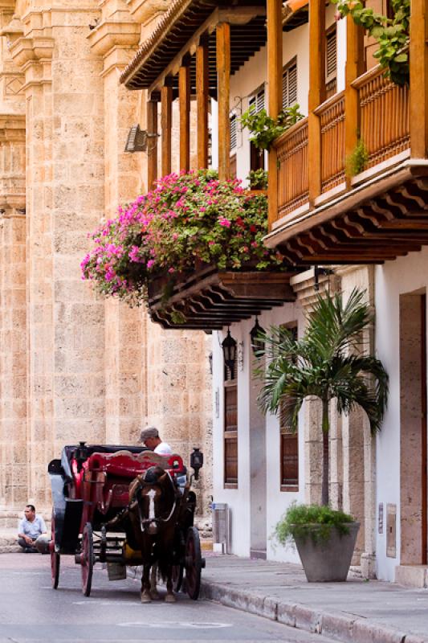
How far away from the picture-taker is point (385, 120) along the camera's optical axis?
16312 mm

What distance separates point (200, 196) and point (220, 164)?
569mm

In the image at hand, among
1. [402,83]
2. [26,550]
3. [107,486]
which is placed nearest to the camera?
[402,83]

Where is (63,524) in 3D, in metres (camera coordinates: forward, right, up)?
(20.00, -1.53, -2.07)

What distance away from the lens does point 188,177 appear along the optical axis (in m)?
22.7

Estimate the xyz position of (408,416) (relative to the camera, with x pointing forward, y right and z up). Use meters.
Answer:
(19.27, 1.91, -0.93)

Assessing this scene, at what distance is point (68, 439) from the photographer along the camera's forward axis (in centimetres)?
3562

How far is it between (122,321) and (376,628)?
20.4m

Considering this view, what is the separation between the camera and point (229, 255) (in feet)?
71.7

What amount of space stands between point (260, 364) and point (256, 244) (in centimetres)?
360

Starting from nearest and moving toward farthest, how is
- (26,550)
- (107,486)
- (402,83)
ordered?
(402,83), (107,486), (26,550)

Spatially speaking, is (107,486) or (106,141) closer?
(107,486)

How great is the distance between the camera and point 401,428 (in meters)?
19.3

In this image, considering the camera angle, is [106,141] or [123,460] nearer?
[123,460]

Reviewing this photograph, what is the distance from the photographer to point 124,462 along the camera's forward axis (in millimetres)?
19281

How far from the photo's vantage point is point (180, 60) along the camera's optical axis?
80.7ft

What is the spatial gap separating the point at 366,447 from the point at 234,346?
20.0 feet

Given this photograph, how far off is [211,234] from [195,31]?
3100mm

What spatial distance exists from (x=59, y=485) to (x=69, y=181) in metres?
15.7

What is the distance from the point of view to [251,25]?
23.3 meters

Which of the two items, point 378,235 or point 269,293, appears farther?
point 269,293

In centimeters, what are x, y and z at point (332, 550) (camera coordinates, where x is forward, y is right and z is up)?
(1894, 114, -221)

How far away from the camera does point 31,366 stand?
37812 millimetres
